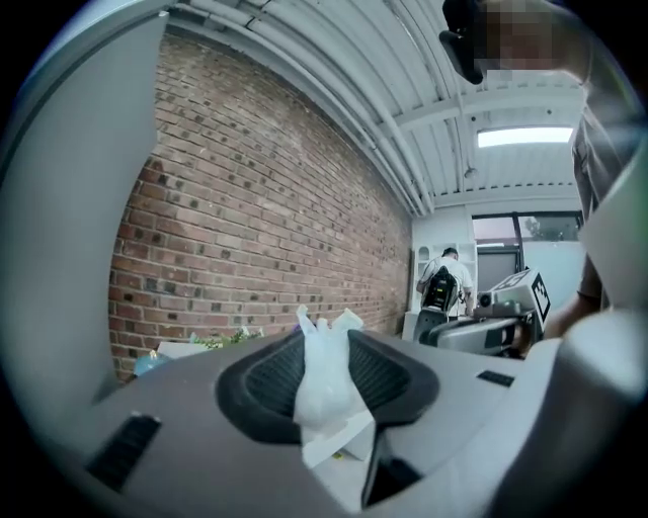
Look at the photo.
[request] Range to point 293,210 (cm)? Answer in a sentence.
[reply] Point 293,210 sits about 83.6 cm away.
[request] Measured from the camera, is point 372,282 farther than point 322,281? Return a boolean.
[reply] true
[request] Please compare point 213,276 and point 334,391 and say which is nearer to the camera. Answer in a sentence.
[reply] Point 334,391 is closer.
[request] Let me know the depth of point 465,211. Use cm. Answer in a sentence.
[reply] It's roughly 221.7 cm from the lens.
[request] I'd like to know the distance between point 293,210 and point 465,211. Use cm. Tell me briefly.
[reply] Roughly 318.7 cm in a straight line.
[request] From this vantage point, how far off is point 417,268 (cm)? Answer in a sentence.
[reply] It's 235.8 cm away.
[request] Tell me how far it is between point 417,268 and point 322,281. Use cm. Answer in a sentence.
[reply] I'd say 207.5 cm.
